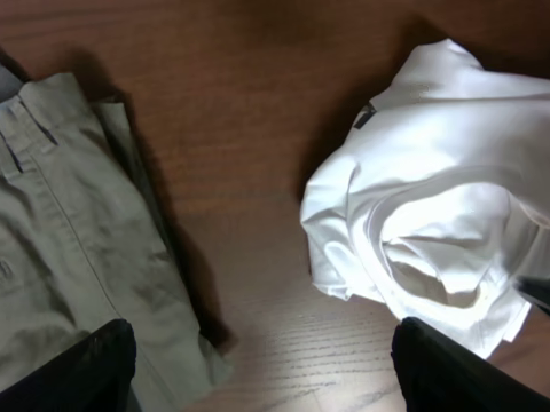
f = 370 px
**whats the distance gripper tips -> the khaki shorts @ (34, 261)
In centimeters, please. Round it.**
About 24 cm straight-line.

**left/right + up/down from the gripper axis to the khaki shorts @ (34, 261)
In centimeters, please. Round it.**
It's 17 cm to the left and 8 cm down.

